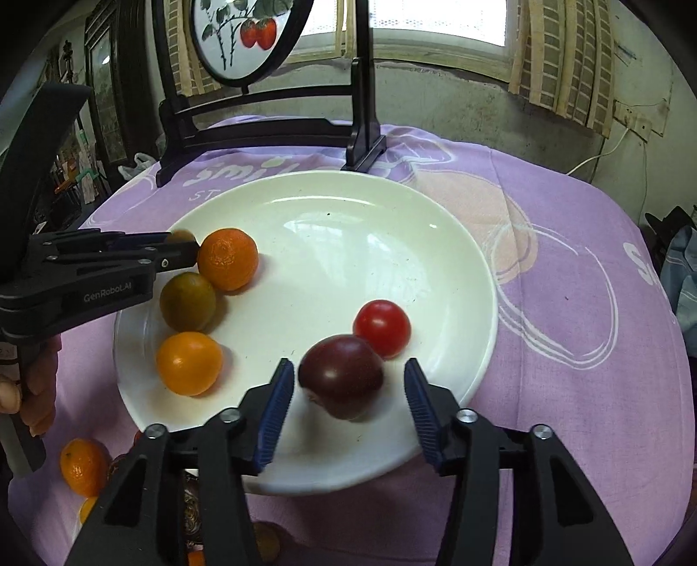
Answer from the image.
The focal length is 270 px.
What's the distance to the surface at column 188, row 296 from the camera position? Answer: about 138 mm
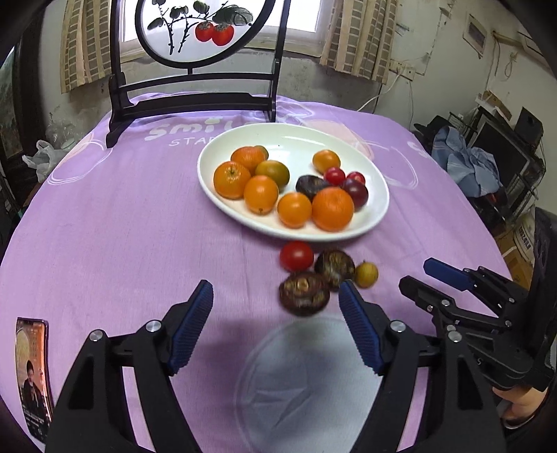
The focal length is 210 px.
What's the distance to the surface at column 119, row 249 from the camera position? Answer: about 186 mm
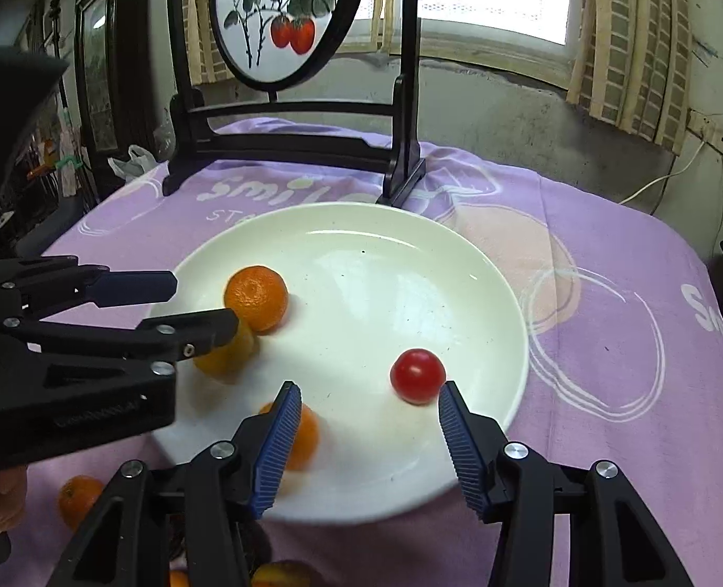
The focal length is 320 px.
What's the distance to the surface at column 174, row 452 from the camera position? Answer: about 127 mm
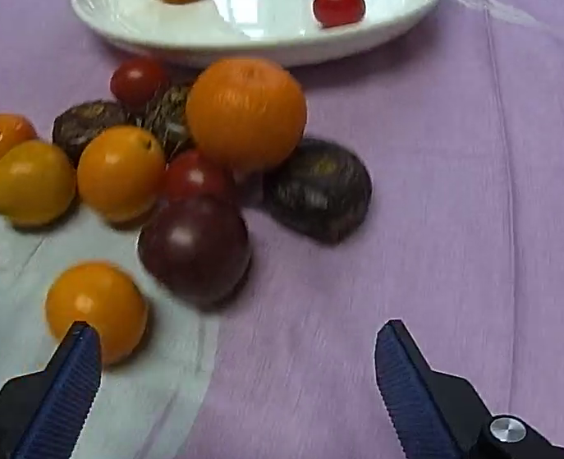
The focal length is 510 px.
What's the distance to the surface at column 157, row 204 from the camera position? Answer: about 213 mm
